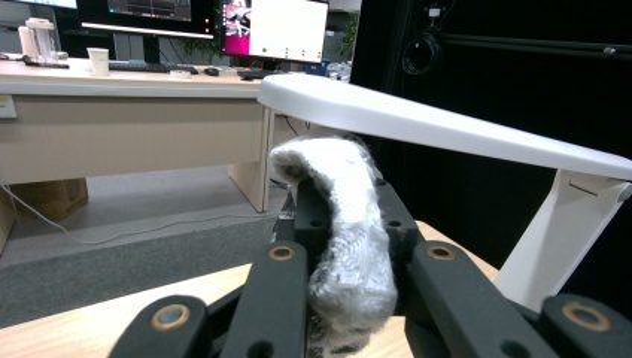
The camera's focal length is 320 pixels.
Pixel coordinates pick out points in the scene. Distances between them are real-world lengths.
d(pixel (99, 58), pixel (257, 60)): 36.4 inches
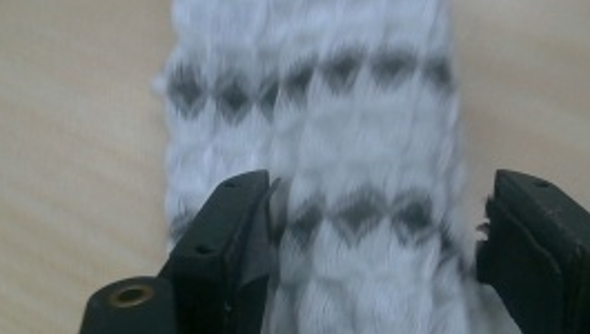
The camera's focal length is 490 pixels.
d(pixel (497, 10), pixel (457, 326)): 4.3 inches
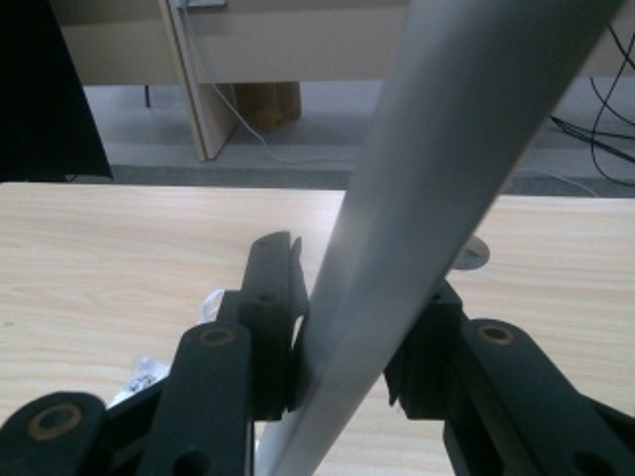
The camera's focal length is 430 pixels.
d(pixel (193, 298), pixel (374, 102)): 78.2 inches
